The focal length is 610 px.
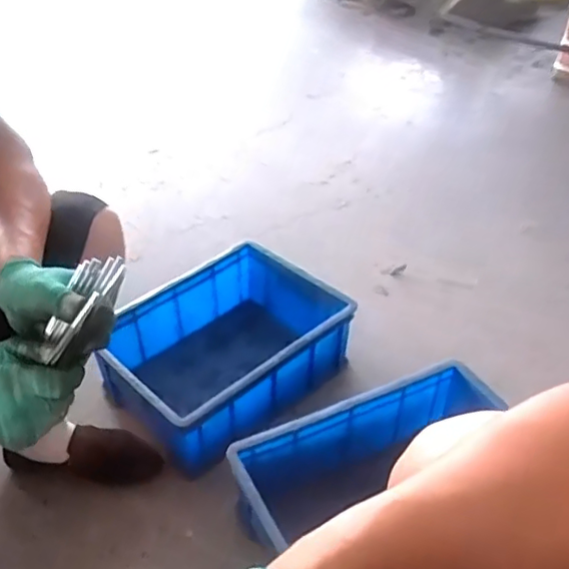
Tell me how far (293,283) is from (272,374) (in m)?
0.295

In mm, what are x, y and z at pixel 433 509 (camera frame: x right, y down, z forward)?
(72, 110, 295)

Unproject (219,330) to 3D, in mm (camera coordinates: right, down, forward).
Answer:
(-136, 97, 1263)

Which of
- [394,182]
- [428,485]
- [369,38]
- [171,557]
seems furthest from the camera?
[369,38]

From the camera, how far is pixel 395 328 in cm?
124.1

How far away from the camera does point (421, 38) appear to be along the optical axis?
247.4 centimetres

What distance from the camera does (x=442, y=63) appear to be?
2418 millimetres

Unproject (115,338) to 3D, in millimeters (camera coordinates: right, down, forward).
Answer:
(-311, 99, 1095)

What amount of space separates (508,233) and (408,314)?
0.432 meters

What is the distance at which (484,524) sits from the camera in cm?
30.7

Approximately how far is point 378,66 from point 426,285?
1191mm

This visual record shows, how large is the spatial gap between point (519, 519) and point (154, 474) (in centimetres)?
76.1

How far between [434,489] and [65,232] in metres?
0.591

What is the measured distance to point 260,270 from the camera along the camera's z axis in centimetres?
126.3

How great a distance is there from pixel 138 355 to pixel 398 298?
1.825ft

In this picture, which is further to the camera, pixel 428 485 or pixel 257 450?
pixel 257 450

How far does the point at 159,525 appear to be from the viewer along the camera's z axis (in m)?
0.863

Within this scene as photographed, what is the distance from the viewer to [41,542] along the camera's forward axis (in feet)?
2.766

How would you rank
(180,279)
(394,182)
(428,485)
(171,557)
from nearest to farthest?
1. (428,485)
2. (171,557)
3. (180,279)
4. (394,182)

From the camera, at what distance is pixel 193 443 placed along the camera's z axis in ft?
3.008

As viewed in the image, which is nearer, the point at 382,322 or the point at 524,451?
the point at 524,451

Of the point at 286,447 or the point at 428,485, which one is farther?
the point at 286,447

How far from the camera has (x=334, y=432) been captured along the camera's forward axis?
91.6cm
